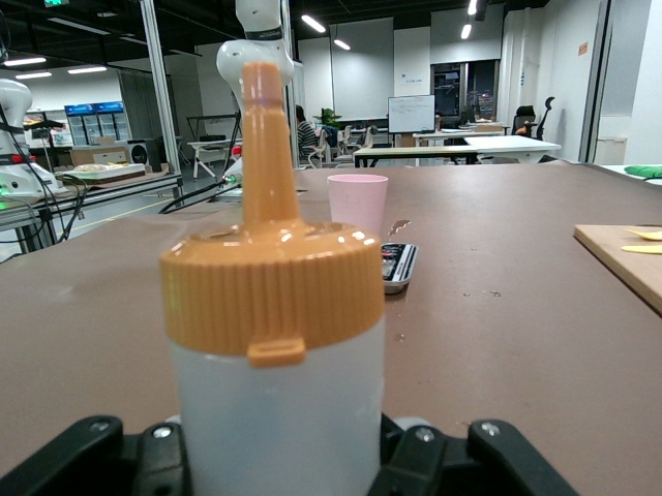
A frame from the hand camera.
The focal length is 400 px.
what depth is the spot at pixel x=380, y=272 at The depth of the spot at pixel x=380, y=272 is 8.5 centimetres.
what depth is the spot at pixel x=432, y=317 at The depth of the spot at pixel x=432, y=317 is 39.5 centimetres.
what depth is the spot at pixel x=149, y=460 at The depth of the spot at pixel x=149, y=460 is 10.0 centimetres.
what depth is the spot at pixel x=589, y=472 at The depth of the spot at pixel x=589, y=472 is 21.5 centimetres.
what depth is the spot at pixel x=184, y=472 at The depth of the spot at pixel x=184, y=472 is 9.1 centimetres.
